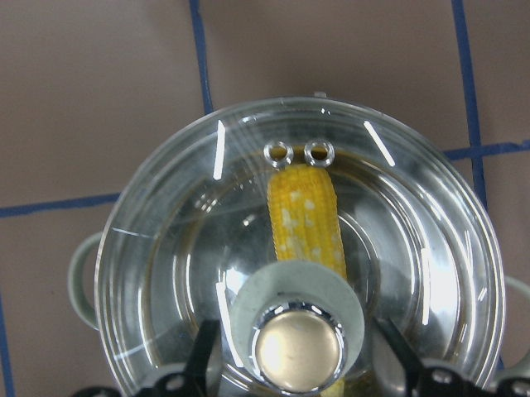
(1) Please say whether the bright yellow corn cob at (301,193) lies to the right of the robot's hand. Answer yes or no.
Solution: yes
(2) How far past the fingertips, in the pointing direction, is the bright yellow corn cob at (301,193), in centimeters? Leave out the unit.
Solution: 11.6
